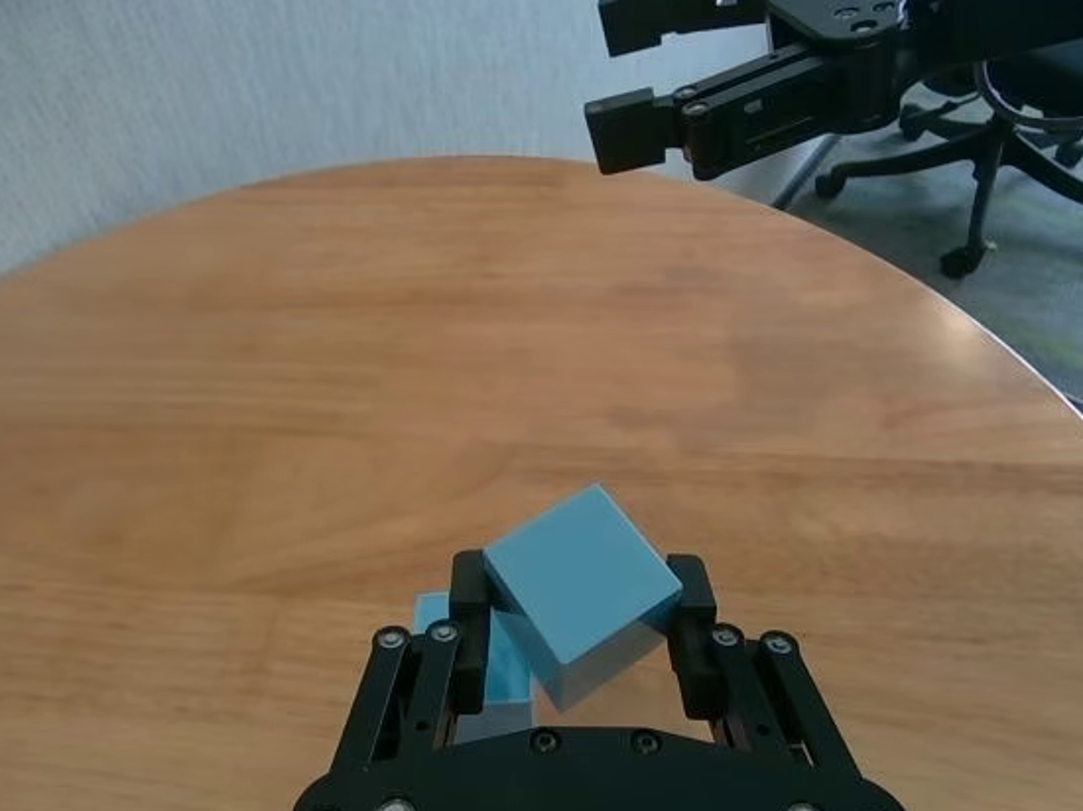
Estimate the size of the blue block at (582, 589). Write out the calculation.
True size ~ 3.8 cm
Opposite edges: (535, 520), (632, 664)
Apparent size = sqrt((632 - 535)**2 + (664 - 520)**2) = 174 px
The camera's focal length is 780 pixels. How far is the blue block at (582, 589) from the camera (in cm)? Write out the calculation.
Distance from the camera = focal length * true size / apparent size = 780 * 3.8 / 174 = 17.0 cm
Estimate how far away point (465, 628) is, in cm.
15.5
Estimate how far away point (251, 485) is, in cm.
31.0
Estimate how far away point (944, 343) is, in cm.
34.0
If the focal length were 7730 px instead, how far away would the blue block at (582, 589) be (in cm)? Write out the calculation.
Distance from the camera = focal length * true size / apparent size = 7730 * 3.8 / 174 = 168.8 cm
